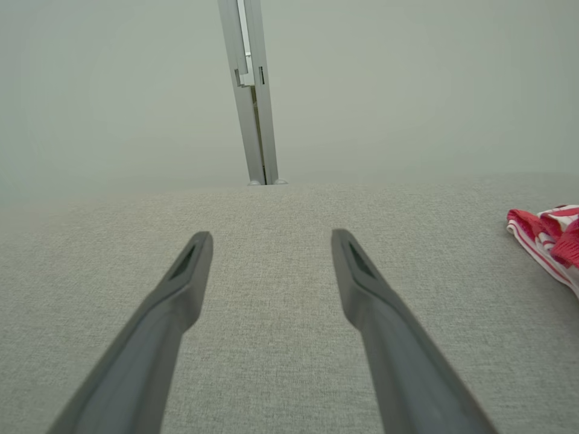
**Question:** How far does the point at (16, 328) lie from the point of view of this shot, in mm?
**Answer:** approx. 235 mm

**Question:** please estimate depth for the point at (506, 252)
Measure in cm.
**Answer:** approx. 28.1 cm

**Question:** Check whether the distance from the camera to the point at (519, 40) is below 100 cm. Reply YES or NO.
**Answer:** YES

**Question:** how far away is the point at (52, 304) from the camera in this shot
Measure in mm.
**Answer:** approx. 256 mm

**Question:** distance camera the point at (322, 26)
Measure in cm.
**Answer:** approx. 58.0 cm

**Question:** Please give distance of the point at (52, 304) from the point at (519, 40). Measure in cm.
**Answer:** approx. 83.2 cm

